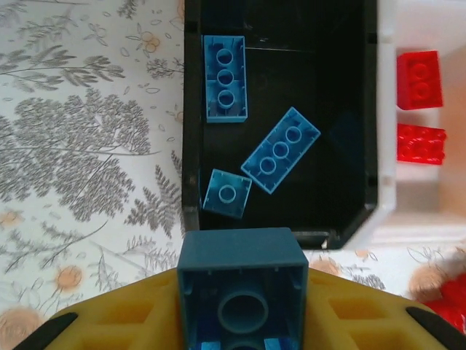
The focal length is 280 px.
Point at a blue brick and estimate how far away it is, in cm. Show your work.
Position in the image: (277, 154)
Opposite edges: (255, 181), (306, 120)
Size in pixels = sqrt((306 - 255)^2 + (181 - 120)^2) = 80 px
Real size: about 6.3 cm
Depth = focal length * real size / size in pixels = 280 * 6.3 / 80 = 22.1 cm
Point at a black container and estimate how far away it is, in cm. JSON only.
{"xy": [311, 49], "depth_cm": 24.0}
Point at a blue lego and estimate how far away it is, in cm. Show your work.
Position in the image: (243, 277)
Opposite edges: (179, 289), (306, 289)
Size in pixels = 306 - 179 = 127 px
Real size: about 3.3 cm
Depth = focal length * real size / size in pixels = 280 * 3.3 / 127 = 7.3 cm
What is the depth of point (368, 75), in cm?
17.5
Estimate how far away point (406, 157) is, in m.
0.239
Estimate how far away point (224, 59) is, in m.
0.221
